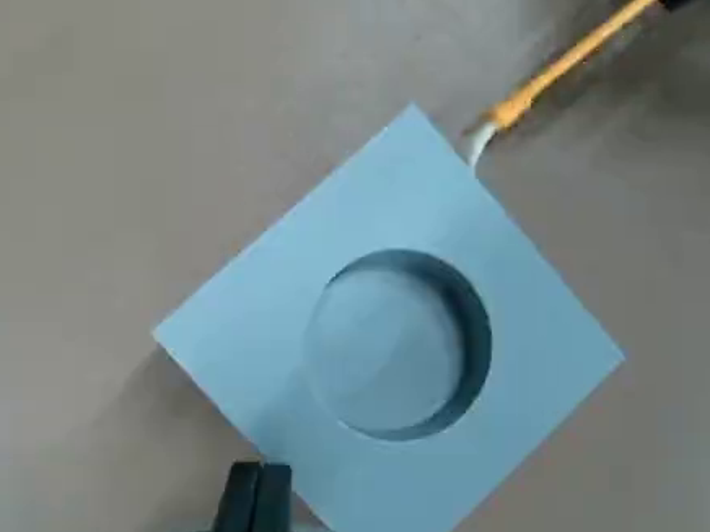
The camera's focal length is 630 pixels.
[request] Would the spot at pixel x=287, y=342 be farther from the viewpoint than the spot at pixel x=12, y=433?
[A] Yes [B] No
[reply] B
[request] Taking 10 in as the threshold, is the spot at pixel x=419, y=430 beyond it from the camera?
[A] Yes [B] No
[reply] B
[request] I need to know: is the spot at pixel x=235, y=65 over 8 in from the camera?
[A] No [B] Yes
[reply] B
